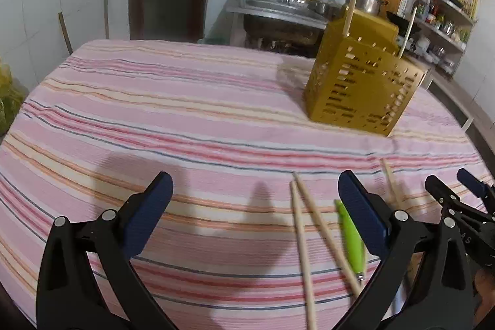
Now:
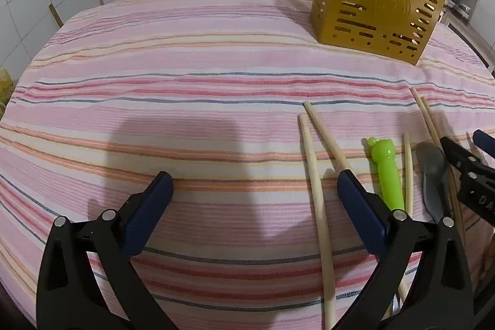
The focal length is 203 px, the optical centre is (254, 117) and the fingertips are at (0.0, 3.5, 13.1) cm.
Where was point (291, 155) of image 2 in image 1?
[283, 209]
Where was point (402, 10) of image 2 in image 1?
[379, 97]
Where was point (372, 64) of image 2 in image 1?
[349, 140]
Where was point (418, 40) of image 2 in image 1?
[390, 117]
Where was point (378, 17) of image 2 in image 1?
[359, 102]
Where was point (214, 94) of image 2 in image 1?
[230, 160]
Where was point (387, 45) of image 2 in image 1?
[364, 122]
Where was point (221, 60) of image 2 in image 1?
[234, 132]
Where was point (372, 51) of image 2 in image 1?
[351, 127]
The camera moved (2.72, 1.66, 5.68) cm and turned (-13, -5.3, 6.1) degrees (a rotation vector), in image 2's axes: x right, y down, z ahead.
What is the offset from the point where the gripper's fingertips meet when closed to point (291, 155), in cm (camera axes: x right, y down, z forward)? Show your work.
Match in image 1: (283, 209)
Lens distortion: too large to triangulate
Depth by eye ≈ 12.3 cm
Right of the camera = (x - centre x) · depth / focal length = (291 - 254) · 12.3 / 203 = 2.2 cm
Down from the camera = (y - centre y) · depth / focal length = (155 - 117) · 12.3 / 203 = 2.3 cm
From the fingertips = (right, down, depth) - fingertips = (2.2, 2.3, 12.3) - (0.0, 3.5, 13.1) = (2.2, -1.2, -0.8) cm
Between the fingers? maybe
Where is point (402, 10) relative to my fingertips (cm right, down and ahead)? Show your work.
Match in image 1: (379, 97)
Lens distortion: too large to triangulate
Depth by eye ≈ 15.4 cm
Right of the camera ≈ 16.3 cm
Down from the camera ≈ -11.7 cm
From the fingertips = (right, down, depth) - fingertips = (16.3, -11.7, 15.4) - (0.0, 3.5, 13.1) = (16.3, -15.2, 2.3) cm
Between the fingers? no
